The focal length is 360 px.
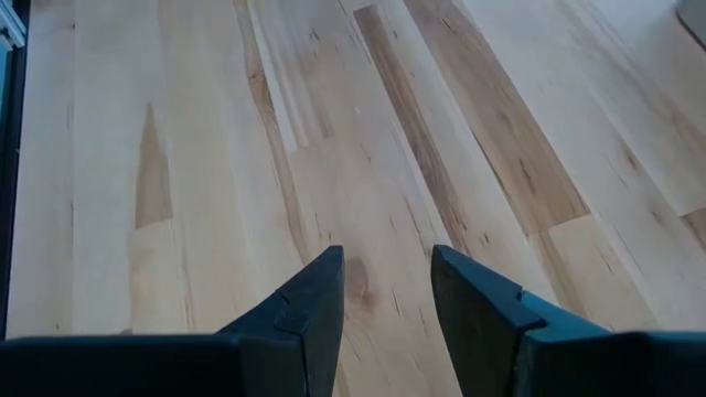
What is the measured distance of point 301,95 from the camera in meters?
0.286

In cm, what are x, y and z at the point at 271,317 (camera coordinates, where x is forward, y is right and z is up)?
(6.3, -1.6, -2.1)

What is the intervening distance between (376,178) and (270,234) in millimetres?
83

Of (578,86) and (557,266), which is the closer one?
(557,266)

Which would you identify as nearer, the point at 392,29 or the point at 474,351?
the point at 474,351

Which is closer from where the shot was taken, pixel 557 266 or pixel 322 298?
pixel 322 298

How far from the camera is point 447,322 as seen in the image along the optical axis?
0.092 metres

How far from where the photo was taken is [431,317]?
0.214 m

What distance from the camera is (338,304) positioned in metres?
0.085

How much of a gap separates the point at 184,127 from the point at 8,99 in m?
0.196

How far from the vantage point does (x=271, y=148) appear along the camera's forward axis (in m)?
0.273

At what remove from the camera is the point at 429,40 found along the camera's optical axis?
0.287 m

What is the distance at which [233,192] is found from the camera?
264mm

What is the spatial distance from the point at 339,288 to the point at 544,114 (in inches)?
8.95

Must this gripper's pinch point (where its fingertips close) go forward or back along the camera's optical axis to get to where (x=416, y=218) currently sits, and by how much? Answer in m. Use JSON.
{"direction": "forward", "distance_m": 0.128}

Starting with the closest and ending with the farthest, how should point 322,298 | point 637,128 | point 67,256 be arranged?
1. point 322,298
2. point 637,128
3. point 67,256

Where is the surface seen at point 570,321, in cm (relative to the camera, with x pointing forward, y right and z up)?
(6.2, 3.7, -2.2)

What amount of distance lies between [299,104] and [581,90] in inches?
8.18

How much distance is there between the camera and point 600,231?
217mm

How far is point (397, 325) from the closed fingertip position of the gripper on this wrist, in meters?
0.121

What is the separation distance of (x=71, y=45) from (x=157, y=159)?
0.600 feet

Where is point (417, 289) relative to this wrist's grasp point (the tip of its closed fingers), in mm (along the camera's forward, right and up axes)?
(112, 25, -37)

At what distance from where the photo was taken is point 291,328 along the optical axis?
2.33 inches

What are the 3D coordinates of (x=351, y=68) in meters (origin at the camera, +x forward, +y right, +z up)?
(0.288, -0.007, 0.105)

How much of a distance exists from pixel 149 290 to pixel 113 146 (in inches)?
5.28

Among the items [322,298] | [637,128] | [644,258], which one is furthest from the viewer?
[637,128]

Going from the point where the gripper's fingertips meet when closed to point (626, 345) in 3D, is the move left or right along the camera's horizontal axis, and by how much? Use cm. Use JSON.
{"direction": "right", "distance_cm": 1.9}
